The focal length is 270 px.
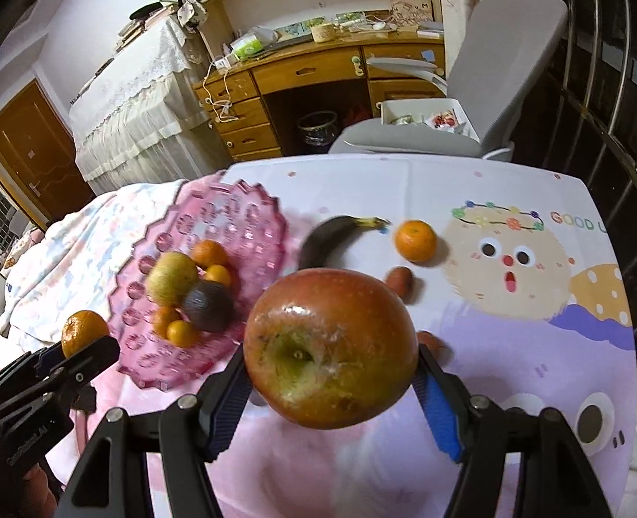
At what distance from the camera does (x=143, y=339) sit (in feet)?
0.920

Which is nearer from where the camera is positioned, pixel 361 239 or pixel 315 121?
pixel 361 239

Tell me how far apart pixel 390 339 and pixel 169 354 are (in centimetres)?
28.4

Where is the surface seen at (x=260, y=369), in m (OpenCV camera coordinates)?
(-0.021, 0.039, 0.090)

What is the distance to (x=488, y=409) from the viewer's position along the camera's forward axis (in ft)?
0.206

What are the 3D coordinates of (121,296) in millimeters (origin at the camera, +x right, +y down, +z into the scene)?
(-281, 47, 307)

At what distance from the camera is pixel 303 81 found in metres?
0.996

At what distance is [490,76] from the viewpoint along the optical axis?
0.398m

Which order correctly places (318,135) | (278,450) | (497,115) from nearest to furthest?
(278,450)
(497,115)
(318,135)

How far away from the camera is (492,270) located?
0.251 metres

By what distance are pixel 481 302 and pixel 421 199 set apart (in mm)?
159

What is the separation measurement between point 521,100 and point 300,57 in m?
0.916

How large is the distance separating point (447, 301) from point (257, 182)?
14.13 inches

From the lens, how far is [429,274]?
27.1cm

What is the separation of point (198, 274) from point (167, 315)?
6.7 centimetres

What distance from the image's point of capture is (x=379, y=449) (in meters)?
0.187

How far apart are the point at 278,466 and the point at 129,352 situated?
215mm

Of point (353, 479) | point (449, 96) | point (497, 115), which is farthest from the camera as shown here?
point (449, 96)

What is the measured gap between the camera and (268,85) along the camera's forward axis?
1.034 m

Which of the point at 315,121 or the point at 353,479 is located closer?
the point at 353,479

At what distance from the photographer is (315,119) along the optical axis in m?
1.480

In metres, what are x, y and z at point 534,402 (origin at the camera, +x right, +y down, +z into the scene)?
(0.199, 0.130, 0.162)

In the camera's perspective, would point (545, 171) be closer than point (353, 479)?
No
